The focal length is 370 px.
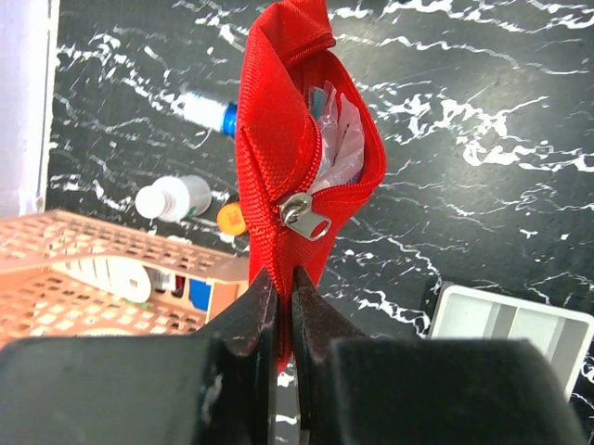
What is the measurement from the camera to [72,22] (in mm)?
425

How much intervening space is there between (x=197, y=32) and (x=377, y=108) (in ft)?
0.706

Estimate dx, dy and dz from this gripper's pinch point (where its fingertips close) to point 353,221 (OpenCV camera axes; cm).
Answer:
(7.1, -2.3, 25.5)

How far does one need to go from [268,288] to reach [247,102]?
54 mm

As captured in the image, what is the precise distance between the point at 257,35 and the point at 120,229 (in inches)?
15.43

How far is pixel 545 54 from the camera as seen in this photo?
0.345 m

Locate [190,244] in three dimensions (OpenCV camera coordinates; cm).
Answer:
(-12.1, 2.4, 44.4)

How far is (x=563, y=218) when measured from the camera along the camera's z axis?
0.365 metres

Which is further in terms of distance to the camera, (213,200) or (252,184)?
(213,200)

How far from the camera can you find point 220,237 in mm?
436

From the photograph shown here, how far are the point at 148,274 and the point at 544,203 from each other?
0.441 metres

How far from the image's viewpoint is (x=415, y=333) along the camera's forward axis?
413 mm

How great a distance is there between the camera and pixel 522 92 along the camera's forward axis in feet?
1.159

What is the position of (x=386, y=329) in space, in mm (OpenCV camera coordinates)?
(111, 121, 418)

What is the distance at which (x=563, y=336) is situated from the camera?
1.230ft

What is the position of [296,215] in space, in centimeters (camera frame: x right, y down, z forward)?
(0.2, -0.2, 9.7)

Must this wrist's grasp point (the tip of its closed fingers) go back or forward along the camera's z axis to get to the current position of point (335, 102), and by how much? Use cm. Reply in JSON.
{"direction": "forward", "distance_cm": 3.4}

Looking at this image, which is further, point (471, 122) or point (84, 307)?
point (84, 307)

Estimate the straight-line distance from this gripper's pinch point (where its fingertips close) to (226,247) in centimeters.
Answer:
29.7

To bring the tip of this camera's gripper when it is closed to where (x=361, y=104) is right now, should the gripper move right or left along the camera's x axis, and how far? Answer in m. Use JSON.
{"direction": "right", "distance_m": 0.036}

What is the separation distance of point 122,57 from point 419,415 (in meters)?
0.491

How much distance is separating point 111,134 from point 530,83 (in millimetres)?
461

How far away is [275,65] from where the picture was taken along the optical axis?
11.1cm

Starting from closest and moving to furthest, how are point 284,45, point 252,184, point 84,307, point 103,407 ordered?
point 103,407
point 252,184
point 284,45
point 84,307

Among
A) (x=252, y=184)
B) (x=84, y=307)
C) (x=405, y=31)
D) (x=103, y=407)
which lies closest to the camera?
(x=103, y=407)

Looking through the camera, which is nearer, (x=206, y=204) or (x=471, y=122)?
(x=471, y=122)

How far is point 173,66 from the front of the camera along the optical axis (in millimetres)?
412
